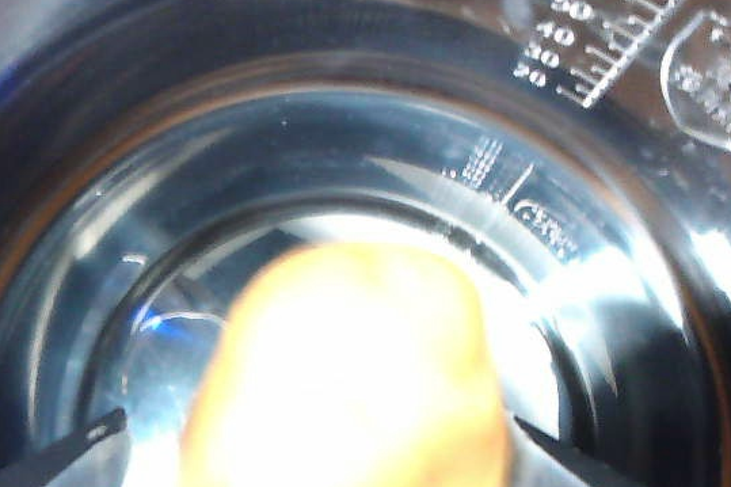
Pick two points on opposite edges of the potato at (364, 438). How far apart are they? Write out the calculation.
Actual size ≈ 5.7 cm
Endpoints: (182, 438), (509, 438)
Size in pixels = 509 − 182 = 327 px
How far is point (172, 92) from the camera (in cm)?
13.3
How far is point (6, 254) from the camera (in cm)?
14.6
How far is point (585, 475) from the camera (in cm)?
9.6
